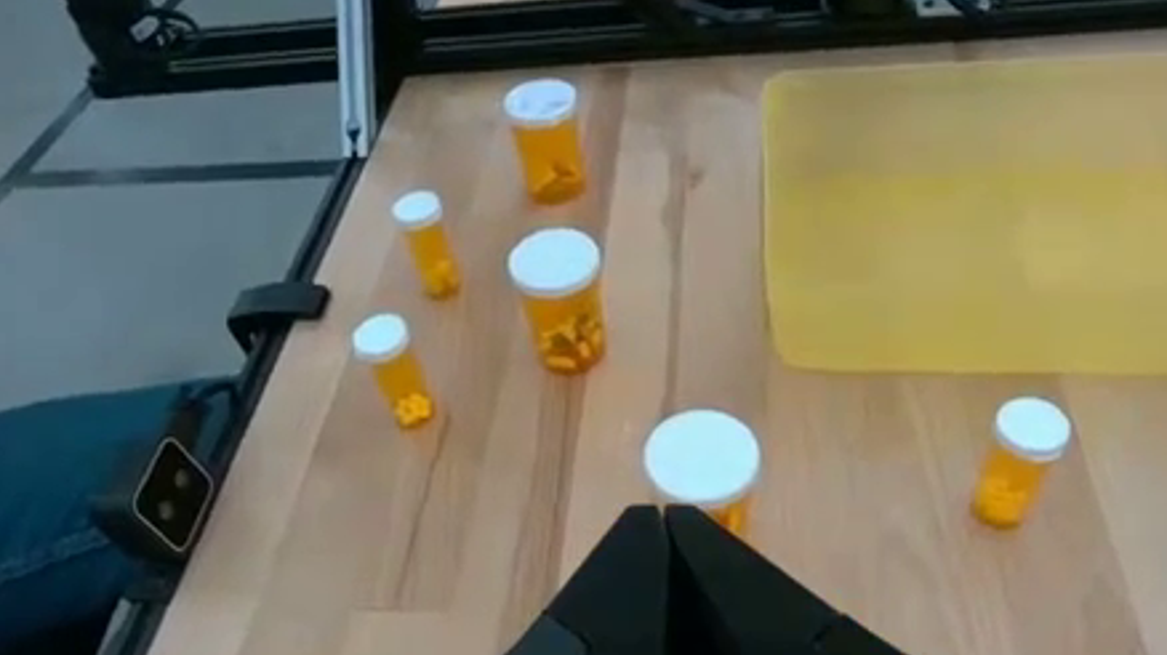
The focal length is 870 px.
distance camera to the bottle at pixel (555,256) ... 427 millimeters
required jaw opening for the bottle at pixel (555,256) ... 37 millimeters
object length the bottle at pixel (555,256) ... 75 millimeters
